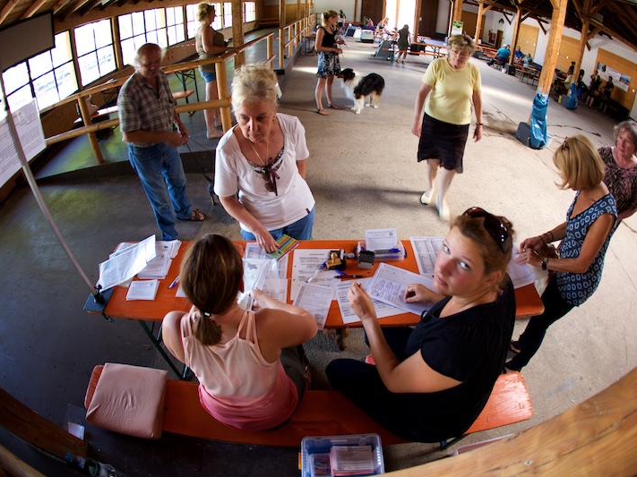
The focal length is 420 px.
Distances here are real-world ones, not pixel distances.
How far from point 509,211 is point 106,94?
900cm

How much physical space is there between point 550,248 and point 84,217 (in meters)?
4.44

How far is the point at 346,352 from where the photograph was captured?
2.83m

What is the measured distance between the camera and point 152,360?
2853mm

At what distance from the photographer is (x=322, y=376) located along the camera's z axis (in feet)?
8.75

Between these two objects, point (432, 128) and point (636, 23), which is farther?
point (636, 23)

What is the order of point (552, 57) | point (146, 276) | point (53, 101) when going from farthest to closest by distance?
1. point (53, 101)
2. point (552, 57)
3. point (146, 276)

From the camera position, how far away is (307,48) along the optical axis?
40.6 ft

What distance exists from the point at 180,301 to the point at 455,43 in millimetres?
2846

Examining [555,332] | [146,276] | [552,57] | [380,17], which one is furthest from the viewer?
[380,17]

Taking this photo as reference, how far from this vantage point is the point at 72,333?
10.4 ft

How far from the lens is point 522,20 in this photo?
17377 millimetres

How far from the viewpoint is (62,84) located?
869cm

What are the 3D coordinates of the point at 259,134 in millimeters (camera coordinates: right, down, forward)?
(-295, -521, 2110)

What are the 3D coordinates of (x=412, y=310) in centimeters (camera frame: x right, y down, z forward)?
(47, 36, 206)

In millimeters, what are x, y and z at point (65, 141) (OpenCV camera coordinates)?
(-4810, -1845, 8145)

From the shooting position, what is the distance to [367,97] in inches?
300

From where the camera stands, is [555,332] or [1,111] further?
[1,111]

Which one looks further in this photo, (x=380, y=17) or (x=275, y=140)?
(x=380, y=17)

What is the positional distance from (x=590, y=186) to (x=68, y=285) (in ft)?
12.9

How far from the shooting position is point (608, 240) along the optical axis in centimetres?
222

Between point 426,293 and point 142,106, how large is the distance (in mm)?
2422

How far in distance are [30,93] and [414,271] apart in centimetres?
824
